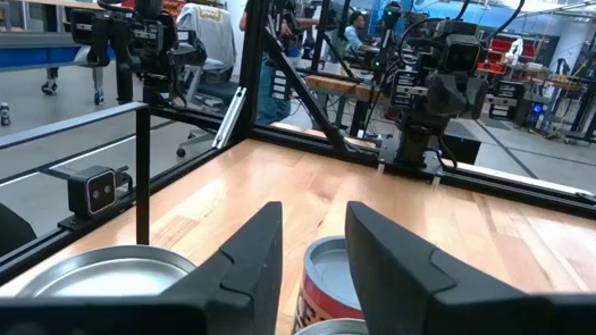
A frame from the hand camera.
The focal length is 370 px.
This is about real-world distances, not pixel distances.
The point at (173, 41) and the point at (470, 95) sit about 0.640m from each other.
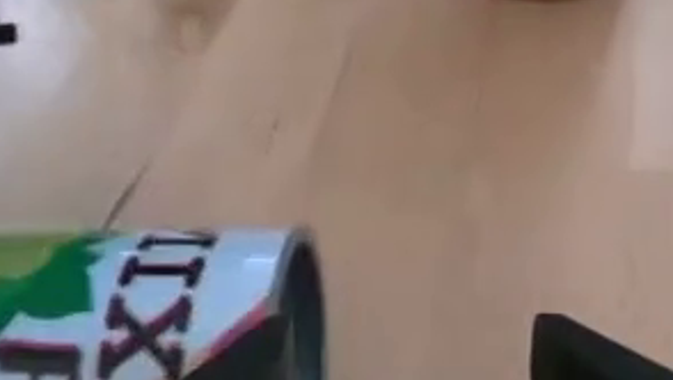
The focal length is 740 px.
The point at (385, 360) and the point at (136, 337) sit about 0.078m from each other.
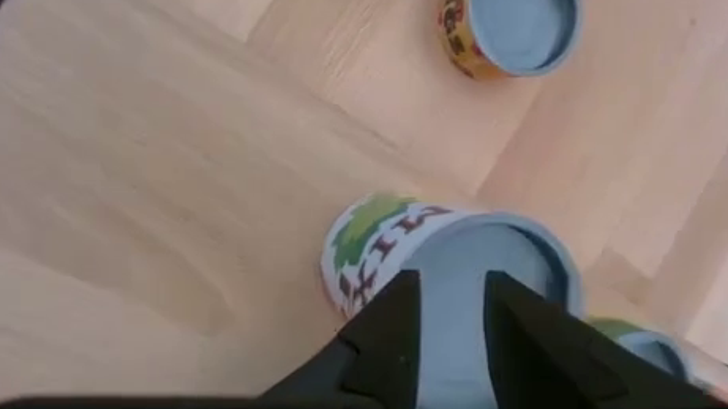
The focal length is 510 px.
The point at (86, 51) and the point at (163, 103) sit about 0.029m from each other.
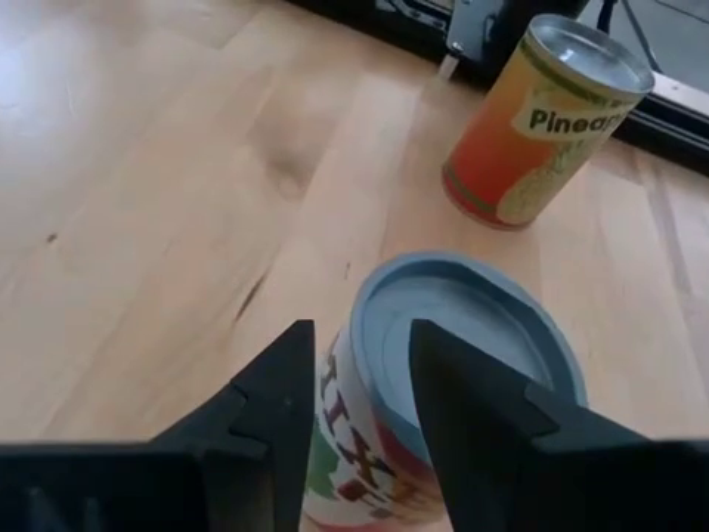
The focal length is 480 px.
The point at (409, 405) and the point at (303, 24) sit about 0.359m from each other.
